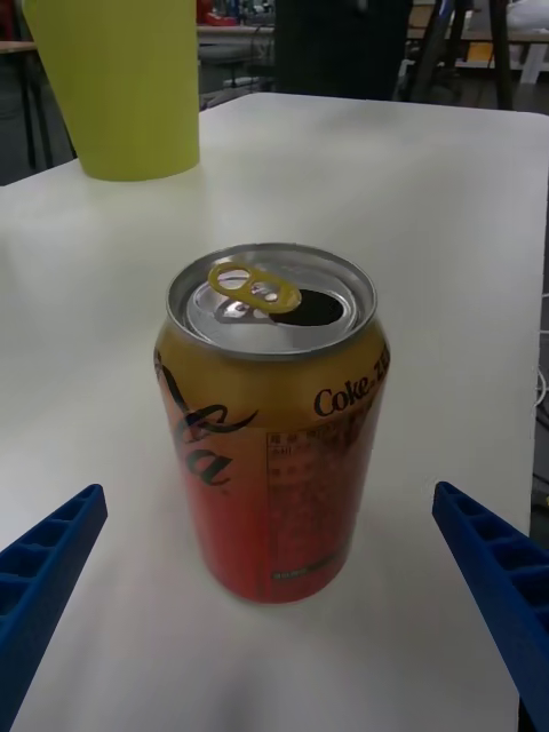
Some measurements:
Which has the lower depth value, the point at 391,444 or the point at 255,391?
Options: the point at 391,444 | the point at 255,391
the point at 255,391
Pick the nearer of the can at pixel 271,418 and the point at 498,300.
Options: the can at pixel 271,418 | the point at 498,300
the can at pixel 271,418
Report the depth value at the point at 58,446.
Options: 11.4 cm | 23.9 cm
23.9 cm
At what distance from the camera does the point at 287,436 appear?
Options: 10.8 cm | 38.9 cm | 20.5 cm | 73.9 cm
10.8 cm
